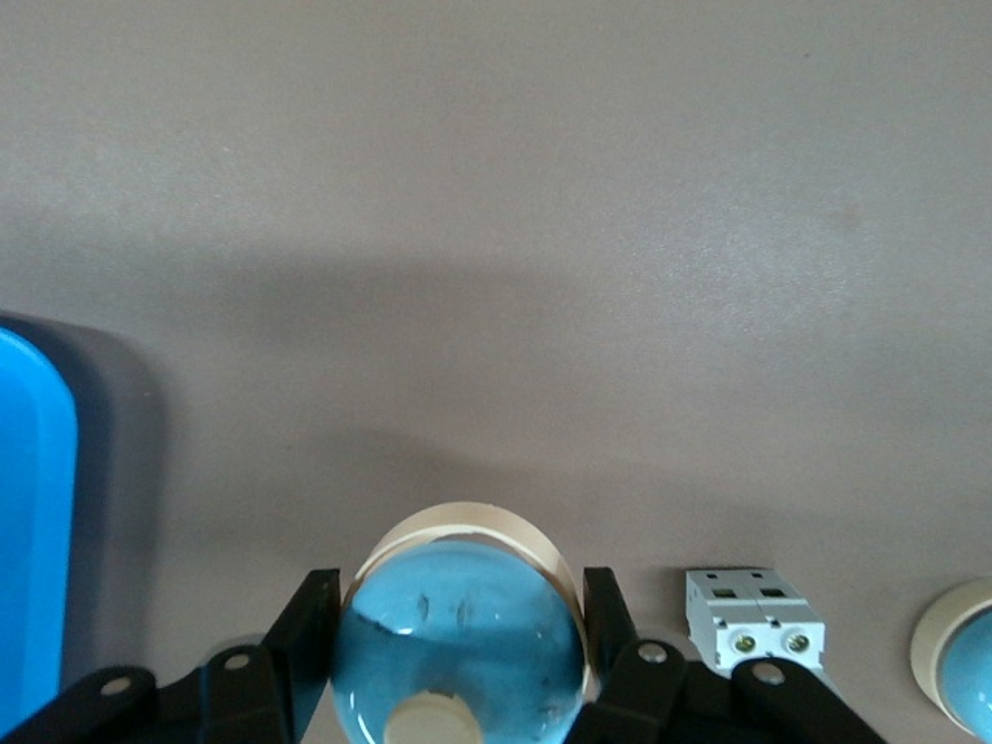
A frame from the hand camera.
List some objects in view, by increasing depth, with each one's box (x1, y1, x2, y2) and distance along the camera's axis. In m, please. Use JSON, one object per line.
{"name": "white circuit breaker", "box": [687, 569, 829, 684], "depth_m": 0.206}
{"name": "blue plastic bin", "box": [0, 329, 78, 736], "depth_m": 0.226}

